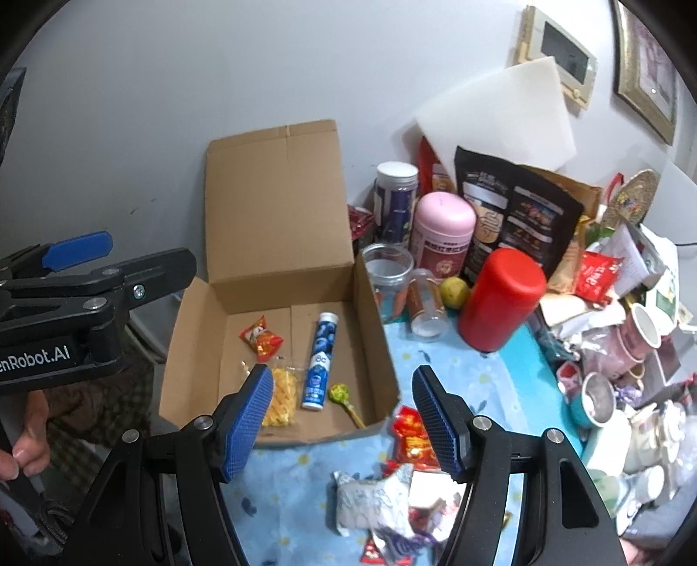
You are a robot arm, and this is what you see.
> Which of the counter at 501,375 and the spot at 163,448 is at the greater distance from the camera?
the counter at 501,375
> Which of the spot at 258,361 and the red canister at 501,301 is at the greater distance from the camera?
the spot at 258,361
> Which of the spot at 502,104 and the spot at 352,516 is at the greater distance from the camera?
the spot at 502,104
> Which of the spot at 375,147 and the spot at 294,506 is at the greater distance from the camera?
the spot at 375,147
